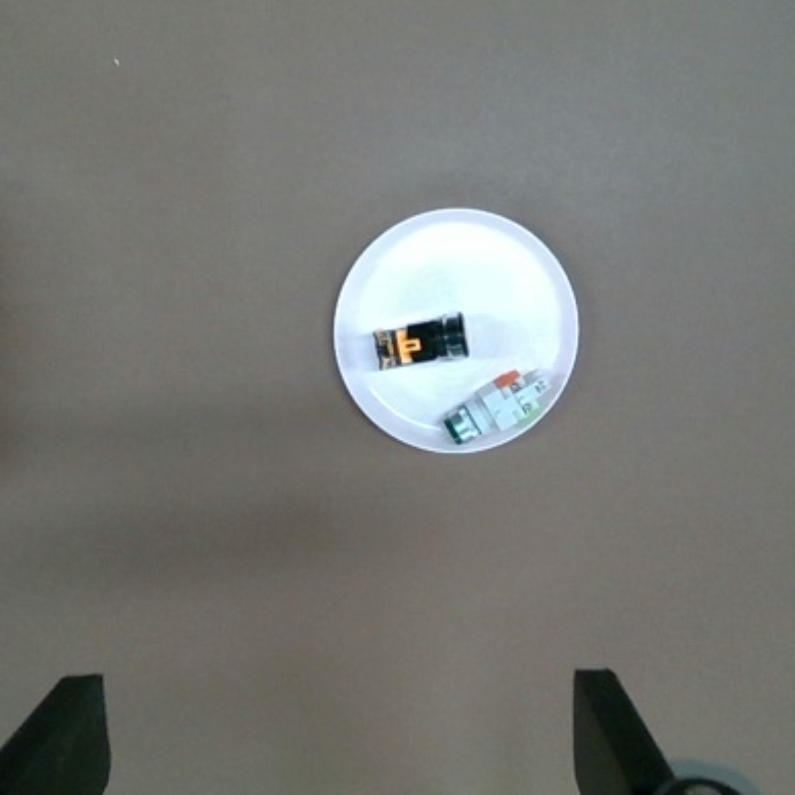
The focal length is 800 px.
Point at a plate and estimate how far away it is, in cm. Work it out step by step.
Position in the image: (466, 261)
Endpoints: (335, 330), (576, 330)
Size in the image = 576 - 335 = 241 px
True size ≈ 18.4 cm
Depth = focal length · true size / size in the image = 800 · 18.4 / 241 = 61.1 cm
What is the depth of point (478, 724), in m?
0.67
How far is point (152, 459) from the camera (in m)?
0.63
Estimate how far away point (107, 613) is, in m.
0.65
